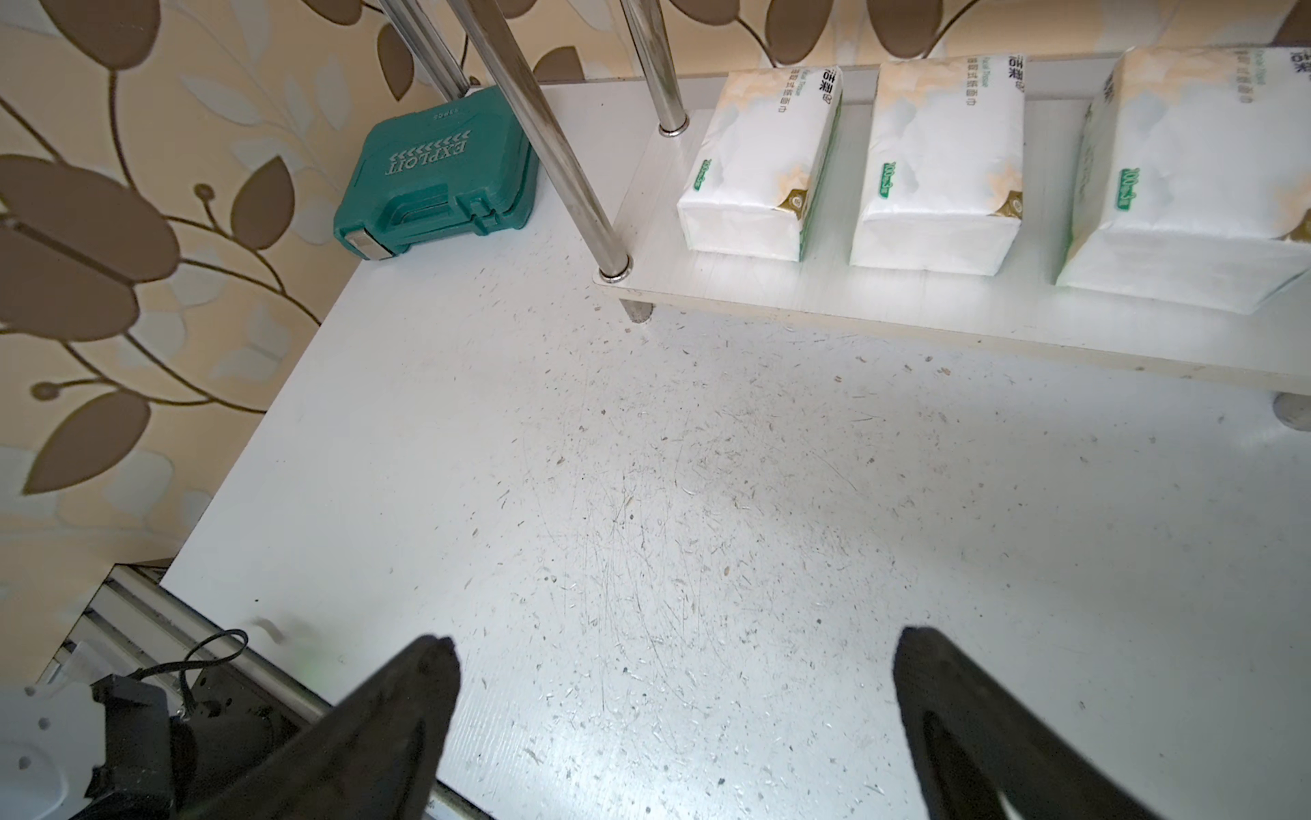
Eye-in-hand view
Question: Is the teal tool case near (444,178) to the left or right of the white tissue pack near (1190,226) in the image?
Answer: Left.

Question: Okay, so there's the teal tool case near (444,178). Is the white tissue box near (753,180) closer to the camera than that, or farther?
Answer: Closer.

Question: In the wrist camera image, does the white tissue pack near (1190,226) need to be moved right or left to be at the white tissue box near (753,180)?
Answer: Left.

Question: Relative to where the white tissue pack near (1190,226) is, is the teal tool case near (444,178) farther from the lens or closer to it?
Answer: Farther.

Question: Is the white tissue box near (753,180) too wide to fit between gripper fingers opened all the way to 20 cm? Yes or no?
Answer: No.

